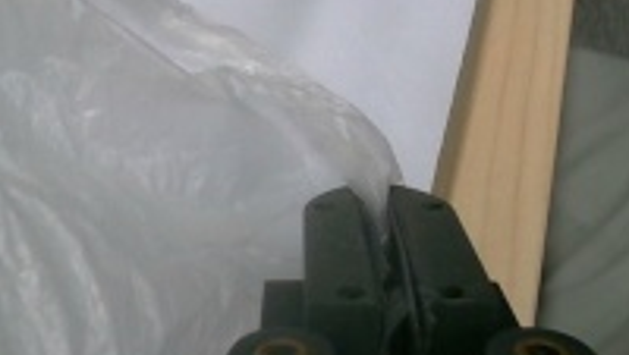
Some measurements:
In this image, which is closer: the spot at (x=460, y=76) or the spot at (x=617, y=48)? I'd say the spot at (x=460, y=76).
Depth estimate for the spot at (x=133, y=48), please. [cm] 13.7 centimeters, roughly.
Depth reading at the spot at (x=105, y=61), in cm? Roughly 13.5 centimeters from the viewpoint.
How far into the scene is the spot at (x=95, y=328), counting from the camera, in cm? The depth is 10.1 centimeters.
